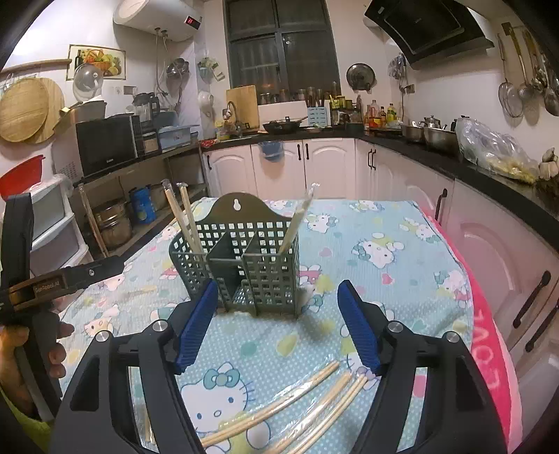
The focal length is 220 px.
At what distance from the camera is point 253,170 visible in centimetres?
166.5

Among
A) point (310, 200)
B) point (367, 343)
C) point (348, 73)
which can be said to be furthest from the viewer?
point (348, 73)

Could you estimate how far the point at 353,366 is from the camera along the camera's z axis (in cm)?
20.0

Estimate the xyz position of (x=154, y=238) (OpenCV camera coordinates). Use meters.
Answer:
(-0.359, 0.024, 0.555)

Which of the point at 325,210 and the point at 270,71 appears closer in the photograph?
the point at 325,210

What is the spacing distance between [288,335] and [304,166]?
1499 mm

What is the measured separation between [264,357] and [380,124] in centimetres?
187.5

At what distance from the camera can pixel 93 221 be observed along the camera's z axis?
2.147 ft

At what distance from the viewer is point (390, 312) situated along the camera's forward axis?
0.248 meters

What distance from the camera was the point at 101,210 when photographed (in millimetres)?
750

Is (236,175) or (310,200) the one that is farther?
(236,175)

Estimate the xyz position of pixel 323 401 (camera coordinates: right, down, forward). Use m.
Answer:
(0.048, 0.179, 0.166)

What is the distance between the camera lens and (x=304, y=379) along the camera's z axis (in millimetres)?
196

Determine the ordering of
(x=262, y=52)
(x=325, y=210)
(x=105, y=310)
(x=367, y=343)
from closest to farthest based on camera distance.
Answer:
(x=367, y=343), (x=105, y=310), (x=325, y=210), (x=262, y=52)

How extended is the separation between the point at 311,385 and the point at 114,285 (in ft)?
1.459

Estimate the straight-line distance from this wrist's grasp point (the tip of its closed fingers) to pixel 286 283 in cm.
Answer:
13.7

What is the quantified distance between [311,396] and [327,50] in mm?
2486

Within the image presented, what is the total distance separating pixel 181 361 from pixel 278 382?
188mm

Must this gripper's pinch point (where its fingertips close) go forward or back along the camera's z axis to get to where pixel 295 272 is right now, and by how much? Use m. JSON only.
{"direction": "forward", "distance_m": 0.125}

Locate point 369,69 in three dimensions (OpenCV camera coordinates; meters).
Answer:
(0.880, -1.542, 1.498)

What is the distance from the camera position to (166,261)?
442 millimetres

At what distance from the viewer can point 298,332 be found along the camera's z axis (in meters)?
0.258

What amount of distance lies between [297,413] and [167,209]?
4.381 feet

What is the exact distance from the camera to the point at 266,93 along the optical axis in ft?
6.244

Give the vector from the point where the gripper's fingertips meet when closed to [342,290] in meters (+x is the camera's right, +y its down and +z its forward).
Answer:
(0.034, -0.004, -0.021)

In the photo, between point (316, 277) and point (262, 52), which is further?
point (262, 52)

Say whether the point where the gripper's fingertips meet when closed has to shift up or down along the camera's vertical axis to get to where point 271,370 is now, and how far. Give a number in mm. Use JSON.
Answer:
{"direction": "down", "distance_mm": 128}
